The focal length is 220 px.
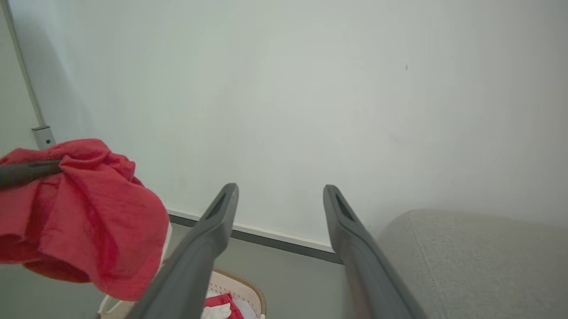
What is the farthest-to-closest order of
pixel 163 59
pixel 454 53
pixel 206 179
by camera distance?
1. pixel 206 179
2. pixel 163 59
3. pixel 454 53

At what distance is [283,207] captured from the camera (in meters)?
0.69

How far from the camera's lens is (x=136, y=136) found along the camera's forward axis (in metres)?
0.73

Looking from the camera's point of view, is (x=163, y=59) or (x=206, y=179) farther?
(x=206, y=179)

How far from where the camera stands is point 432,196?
1.801 ft

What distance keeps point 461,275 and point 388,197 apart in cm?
31.8

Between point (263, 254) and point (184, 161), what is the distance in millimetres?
413

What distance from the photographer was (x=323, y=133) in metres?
0.56

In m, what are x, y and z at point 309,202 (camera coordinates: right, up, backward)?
(0.085, -0.078, -0.655)

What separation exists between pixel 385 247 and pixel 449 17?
0.47 m

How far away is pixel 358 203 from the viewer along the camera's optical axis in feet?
2.01

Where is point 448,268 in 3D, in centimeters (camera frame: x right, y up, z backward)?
(23.8, -13.1, -29.5)

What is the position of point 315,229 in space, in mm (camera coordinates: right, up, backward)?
(108, -169, -692)

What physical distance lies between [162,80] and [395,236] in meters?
0.73

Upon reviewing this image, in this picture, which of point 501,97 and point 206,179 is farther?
point 206,179

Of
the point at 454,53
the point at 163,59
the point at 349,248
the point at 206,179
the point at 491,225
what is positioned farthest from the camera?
the point at 206,179

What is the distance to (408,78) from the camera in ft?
1.51

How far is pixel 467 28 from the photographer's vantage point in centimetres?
39.6

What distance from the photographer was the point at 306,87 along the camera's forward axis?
52.6cm

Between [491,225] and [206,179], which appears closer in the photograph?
[491,225]

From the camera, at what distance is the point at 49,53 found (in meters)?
0.69

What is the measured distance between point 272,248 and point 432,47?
714 millimetres

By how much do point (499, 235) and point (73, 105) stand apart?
4.080 ft
